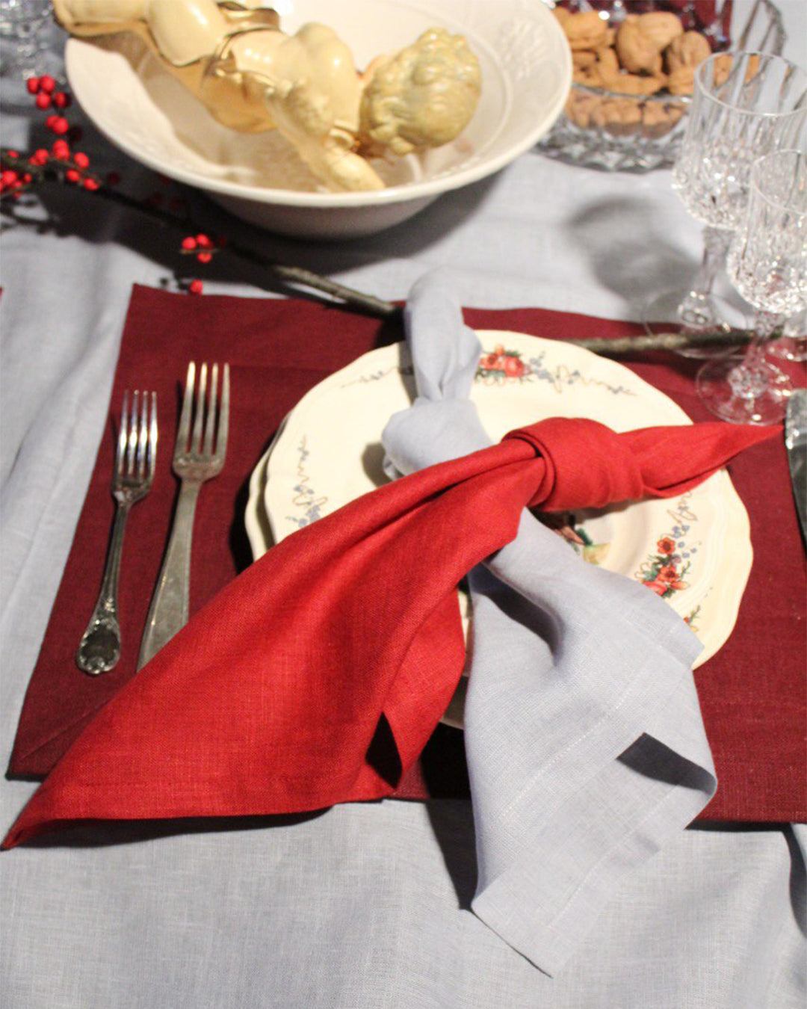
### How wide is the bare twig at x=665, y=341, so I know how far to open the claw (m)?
0.009 meters.

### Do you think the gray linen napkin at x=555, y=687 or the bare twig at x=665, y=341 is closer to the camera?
The gray linen napkin.

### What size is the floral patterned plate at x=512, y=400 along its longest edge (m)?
0.239 meters.

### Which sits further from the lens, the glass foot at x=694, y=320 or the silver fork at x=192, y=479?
The glass foot.

